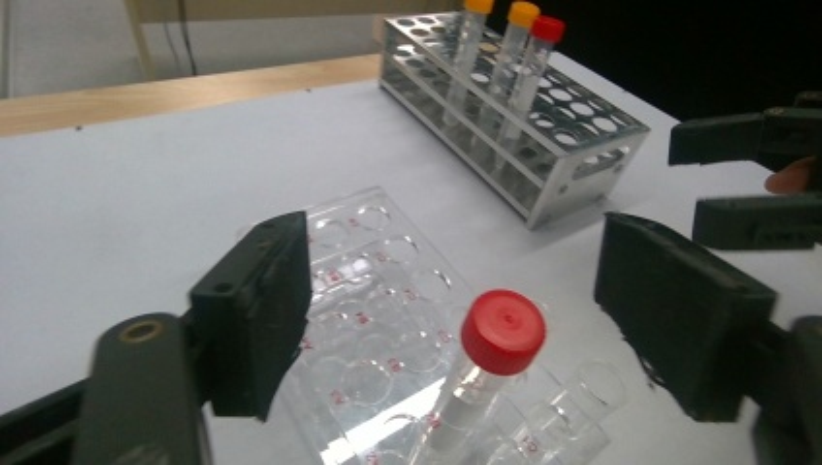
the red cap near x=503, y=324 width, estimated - 20 millimeters
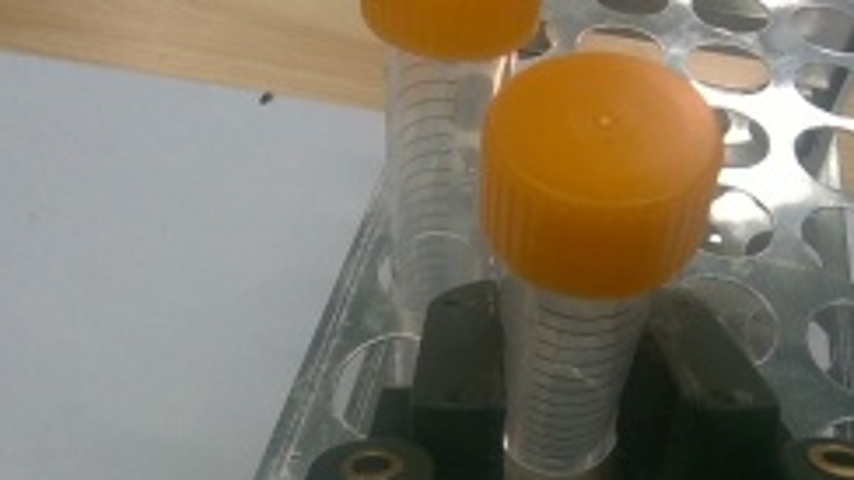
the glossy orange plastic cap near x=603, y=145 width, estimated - 17 millimeters
